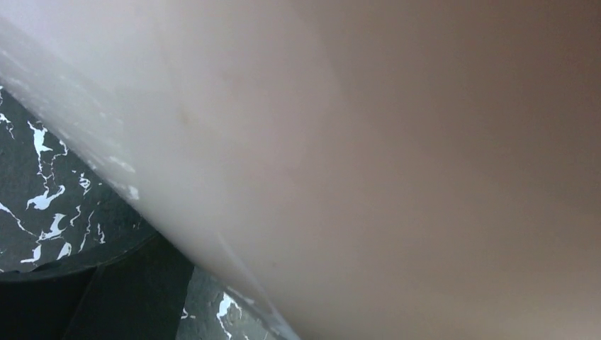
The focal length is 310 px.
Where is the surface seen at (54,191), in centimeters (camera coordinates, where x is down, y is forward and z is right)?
(1.2, 19.5, -15.6)

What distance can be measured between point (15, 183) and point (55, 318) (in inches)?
7.31

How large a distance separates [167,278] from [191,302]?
0.121m

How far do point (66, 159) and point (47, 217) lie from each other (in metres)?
0.039

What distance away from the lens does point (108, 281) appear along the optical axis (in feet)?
0.242

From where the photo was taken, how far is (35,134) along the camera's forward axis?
194mm

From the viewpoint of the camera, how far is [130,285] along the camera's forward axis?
8.4 centimetres

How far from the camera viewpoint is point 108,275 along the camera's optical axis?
0.074 m

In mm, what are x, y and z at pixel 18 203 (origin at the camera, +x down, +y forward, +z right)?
(19, 190, -174)

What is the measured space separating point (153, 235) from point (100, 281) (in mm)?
30

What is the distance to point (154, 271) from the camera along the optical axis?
99 millimetres

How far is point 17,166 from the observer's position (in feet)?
0.626

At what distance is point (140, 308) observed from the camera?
0.090m

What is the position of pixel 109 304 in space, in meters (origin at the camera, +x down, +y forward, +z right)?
(0.033, 0.075, -0.046)

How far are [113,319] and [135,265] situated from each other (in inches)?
0.58

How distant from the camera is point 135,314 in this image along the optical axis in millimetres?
87

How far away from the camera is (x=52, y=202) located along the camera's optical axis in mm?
195

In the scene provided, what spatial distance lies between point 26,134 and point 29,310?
0.633 feet
